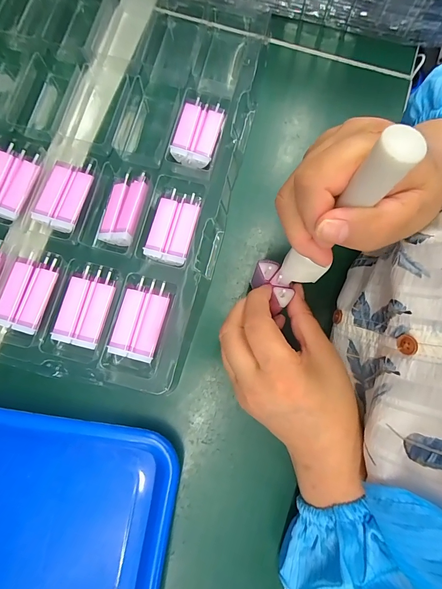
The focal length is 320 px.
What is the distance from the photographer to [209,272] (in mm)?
303

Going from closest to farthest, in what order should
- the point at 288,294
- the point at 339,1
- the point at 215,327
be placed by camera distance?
1. the point at 288,294
2. the point at 215,327
3. the point at 339,1

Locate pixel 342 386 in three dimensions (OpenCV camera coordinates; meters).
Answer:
(0.084, 0.064, 0.221)

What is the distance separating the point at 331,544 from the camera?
0.719 feet

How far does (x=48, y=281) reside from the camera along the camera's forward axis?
0.29 m

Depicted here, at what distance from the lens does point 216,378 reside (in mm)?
289

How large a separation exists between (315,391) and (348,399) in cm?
3.5

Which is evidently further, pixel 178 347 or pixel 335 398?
pixel 178 347

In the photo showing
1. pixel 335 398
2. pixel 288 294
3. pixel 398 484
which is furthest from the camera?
pixel 288 294

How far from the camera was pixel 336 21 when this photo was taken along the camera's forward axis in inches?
14.06

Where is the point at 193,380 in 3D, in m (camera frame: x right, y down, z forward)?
(-0.025, 0.078, 0.288)

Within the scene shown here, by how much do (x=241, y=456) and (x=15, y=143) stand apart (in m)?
0.36

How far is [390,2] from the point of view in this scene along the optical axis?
32.7 centimetres

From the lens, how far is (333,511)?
0.22 meters

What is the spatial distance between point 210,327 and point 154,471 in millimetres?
129

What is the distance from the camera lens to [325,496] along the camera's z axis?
225mm

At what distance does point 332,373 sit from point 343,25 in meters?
0.39

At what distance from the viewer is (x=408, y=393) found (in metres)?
0.19

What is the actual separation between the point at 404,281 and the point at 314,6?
1.113ft

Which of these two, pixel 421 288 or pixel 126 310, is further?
pixel 126 310

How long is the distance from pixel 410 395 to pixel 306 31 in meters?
0.41

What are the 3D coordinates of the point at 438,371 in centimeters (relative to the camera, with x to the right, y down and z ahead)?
(12.3, 4.4, 18.1)

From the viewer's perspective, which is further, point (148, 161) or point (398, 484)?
point (148, 161)
